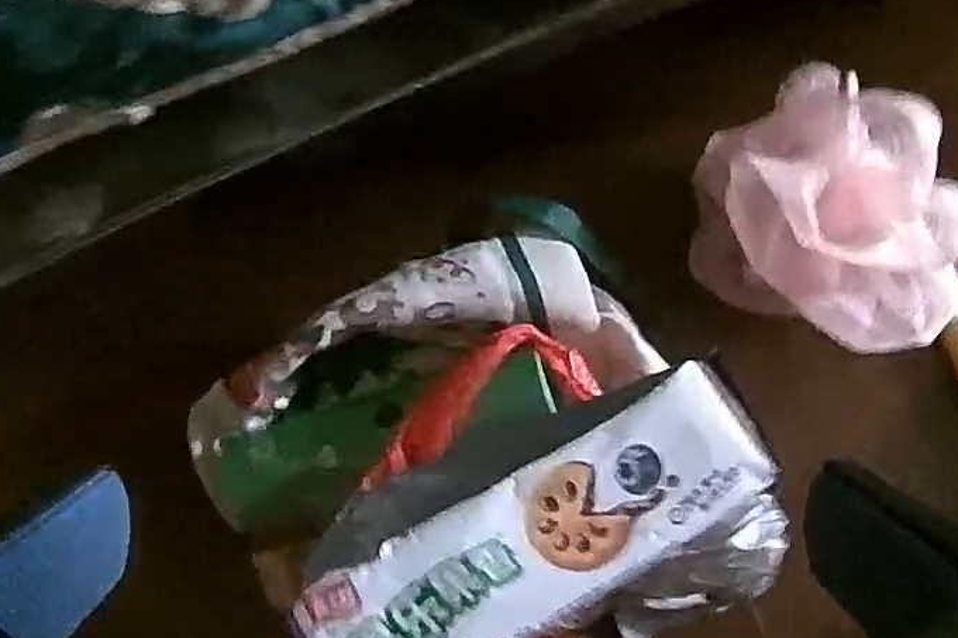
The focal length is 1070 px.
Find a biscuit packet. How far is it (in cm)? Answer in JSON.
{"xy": [507, 542], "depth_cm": 35.0}
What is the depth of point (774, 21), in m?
0.55
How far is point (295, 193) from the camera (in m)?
0.52
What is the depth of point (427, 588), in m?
0.34
